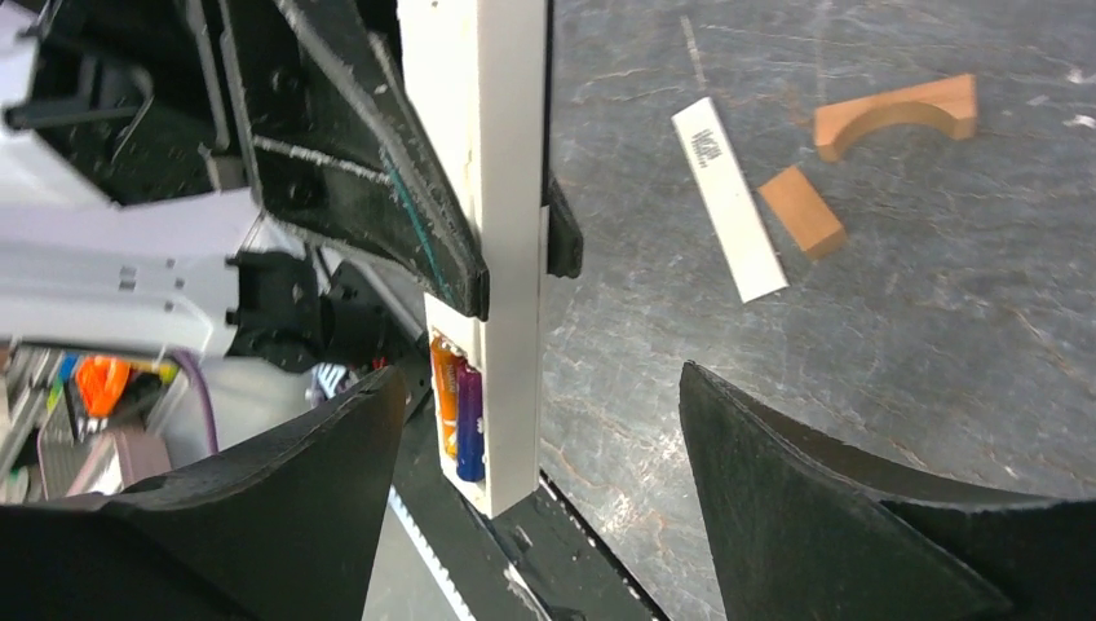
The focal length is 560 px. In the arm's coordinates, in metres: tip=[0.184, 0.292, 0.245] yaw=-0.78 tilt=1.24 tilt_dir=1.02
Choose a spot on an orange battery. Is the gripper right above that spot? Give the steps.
Orange battery: at (443, 356)
Spot straight below the gripper: (540, 376)
Gap right in the image ≈ -0.025 m
Gap up in the image ≈ 0.006 m
Image right, in the arm's axes = (cos(yaw), sin(yaw)) = (cos(-0.78), sin(-0.78)) = (0.711, -0.703)
Image up, in the arm's axes = (-sin(yaw), cos(yaw)) = (0.703, 0.711)
Move = gap right × image right + gap up × image up = -0.025 × (0.711, -0.703) + 0.006 × (0.703, 0.711) = (-0.014, 0.022) m
New position = tip + move = (0.184, 0.292) + (-0.014, 0.022) = (0.170, 0.314) m
Distance to move = √((-0.014)² + 0.022²) = 0.026 m
Lined up (within 0.02 m)? 0.026 ≥ 0.02, so no
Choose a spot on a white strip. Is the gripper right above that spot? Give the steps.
White strip: at (714, 162)
Spot straight below the gripper: (540, 376)
Gap right in the image ≈ -0.006 m (measured in the arm's xy plane; from this camera angle, the point appears right of the landing spot)
Gap up in the image ≈ 0.180 m
Image right, in the arm's axes = (cos(yaw), sin(yaw)) = (cos(-0.78), sin(-0.78)) = (0.711, -0.703)
Image up, in the arm's axes = (-sin(yaw), cos(yaw)) = (0.703, 0.711)
Move = gap right × image right + gap up × image up = -0.006 × (0.711, -0.703) + 0.180 × (0.703, 0.711) = (0.122, 0.132) m
New position = tip + move = (0.184, 0.292) + (0.122, 0.132) = (0.306, 0.424) m
Distance to move = √(0.122² + 0.132²) = 0.180 m
Lined up (within 0.02 m)? 0.180 ≥ 0.02, so no
